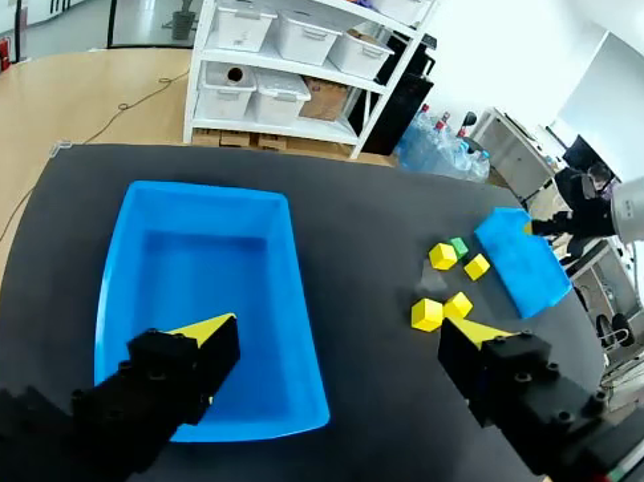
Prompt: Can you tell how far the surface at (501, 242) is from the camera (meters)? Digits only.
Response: 0.462

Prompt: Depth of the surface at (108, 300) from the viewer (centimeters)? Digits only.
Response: 16.7

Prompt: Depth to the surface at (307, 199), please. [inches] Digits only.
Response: 15.9

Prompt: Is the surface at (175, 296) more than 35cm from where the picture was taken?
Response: no

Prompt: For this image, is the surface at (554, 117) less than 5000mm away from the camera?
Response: yes

